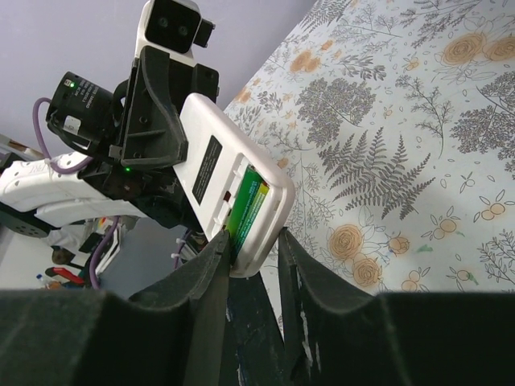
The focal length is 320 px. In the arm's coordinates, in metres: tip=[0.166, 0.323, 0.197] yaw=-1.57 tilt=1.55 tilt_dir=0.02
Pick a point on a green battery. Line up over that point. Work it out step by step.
Green battery: at (245, 210)
Going straight down, the gripper lands at: (254, 237)
Offset right in the picture ≈ 0.005 m (as if seen from straight overhead; perspective puts the point's pixel left of the landing spot)
Offset up in the picture ≈ 0.007 m
Picture right, in the arm's axes = (cos(yaw), sin(yaw)) = (cos(-1.57), sin(-1.57)) = (0.001, -1.000)
Picture up, in the arm's axes = (-sin(yaw), cos(yaw)) = (1.000, 0.001)
Move = offset right × picture right + offset up × picture up = 0.005 × (0.001, -1.000) + 0.007 × (1.000, 0.001) = (0.007, -0.005) m
New position = tip + move = (0.166, 0.323) + (0.007, -0.005) = (0.173, 0.318) m
Length of the move = √(0.007² + (-0.005)²) = 0.009 m
Already lined up (within 0.02 m)? 0.009 < 0.02, so yes
